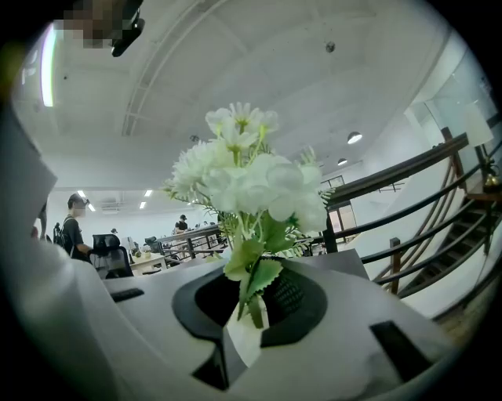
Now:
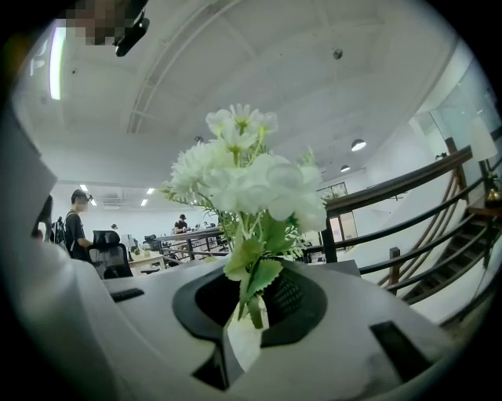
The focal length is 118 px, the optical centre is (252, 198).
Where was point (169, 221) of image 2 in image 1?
[169, 222]
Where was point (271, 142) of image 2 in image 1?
[269, 140]
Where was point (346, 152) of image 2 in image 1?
[342, 145]
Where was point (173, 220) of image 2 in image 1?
[173, 221]
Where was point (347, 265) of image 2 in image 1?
[348, 255]
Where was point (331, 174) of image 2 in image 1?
[328, 167]
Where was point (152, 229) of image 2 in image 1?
[152, 232]
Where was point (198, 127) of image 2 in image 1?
[193, 127]
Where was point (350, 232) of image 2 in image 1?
[349, 224]
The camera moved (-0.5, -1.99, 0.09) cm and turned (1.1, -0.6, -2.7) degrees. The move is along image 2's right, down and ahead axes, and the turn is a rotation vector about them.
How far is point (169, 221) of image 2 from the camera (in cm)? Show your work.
In image 1: (169, 222)
Lens distortion: too large to triangulate
Depth by eye ≈ 596.6 cm
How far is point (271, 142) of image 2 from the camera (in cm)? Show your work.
In image 1: (269, 140)
Lens distortion: small
With the camera's turn undone = (269, 140) rotated by (-1.1, 0.6, 2.7) degrees = (273, 144)
Parallax in x = 273 - 271 = 2 px, too small to triangulate
Depth by eye ≈ 414.6 cm
